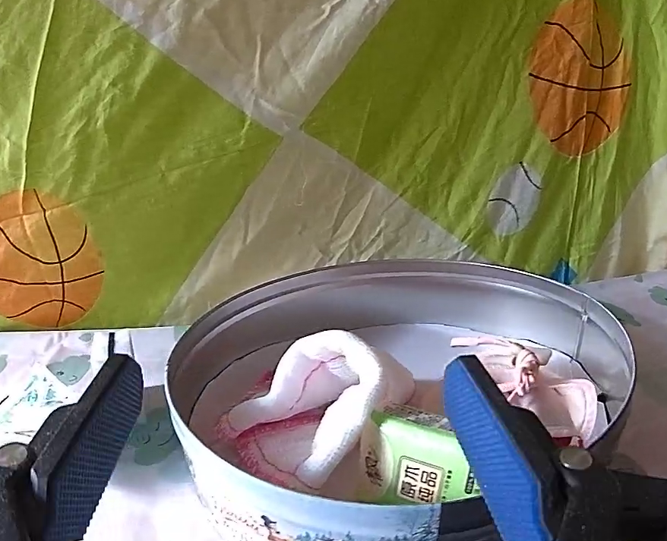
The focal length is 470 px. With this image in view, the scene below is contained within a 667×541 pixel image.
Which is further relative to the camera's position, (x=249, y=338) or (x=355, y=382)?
(x=249, y=338)

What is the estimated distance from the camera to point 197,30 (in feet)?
1.044

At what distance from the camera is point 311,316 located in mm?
380

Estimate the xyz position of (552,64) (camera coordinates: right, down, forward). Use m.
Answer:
(0.217, -0.193, 0.384)

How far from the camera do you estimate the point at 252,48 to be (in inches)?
13.22

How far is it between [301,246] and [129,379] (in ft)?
1.059

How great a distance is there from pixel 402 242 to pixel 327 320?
10.8 centimetres

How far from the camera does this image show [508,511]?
0.078 metres

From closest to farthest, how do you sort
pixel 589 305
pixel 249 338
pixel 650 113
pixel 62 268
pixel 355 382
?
pixel 355 382, pixel 589 305, pixel 249 338, pixel 62 268, pixel 650 113

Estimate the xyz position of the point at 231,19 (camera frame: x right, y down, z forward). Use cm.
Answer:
(-7.8, -19.7, 32.2)

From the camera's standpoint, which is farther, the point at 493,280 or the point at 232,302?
the point at 493,280

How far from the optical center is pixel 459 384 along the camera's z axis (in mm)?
111

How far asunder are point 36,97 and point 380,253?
0.340 meters

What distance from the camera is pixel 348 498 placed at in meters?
0.197

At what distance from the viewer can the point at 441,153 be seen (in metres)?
0.411

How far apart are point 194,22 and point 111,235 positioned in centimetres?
19.5

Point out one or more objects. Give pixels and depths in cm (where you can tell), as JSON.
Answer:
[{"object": "tin", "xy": [332, 518], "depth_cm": 14.6}, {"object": "pack", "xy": [419, 469], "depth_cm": 18.7}, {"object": "cloth", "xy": [332, 397]}]

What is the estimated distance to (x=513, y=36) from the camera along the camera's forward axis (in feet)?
1.241
